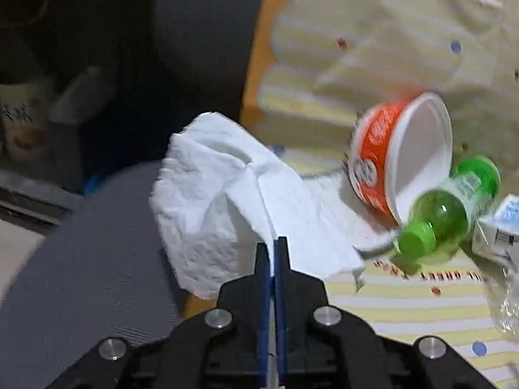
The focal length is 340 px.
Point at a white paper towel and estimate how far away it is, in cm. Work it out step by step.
Position in the image: (196, 208)
Edge pixels: (175, 273), (300, 178)
Size in pixels = sqrt((300 - 175)^2 + (273 - 178)^2) = 157 px
Actual size: about 7.9 cm
Distance = focal length * actual size / size in pixels = 340 * 7.9 / 157 = 17.1 cm
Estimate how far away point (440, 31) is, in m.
0.337
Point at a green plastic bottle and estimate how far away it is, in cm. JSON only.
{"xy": [443, 216], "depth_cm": 28.9}
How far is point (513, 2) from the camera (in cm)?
31.2
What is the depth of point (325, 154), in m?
0.417
